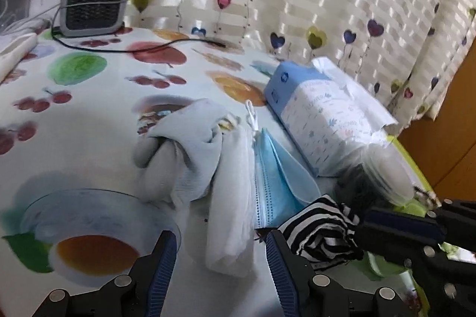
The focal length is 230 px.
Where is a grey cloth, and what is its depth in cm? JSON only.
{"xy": [178, 156], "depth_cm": 12.4}
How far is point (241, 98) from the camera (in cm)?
27.8
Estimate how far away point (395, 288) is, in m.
0.161
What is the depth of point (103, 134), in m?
0.174
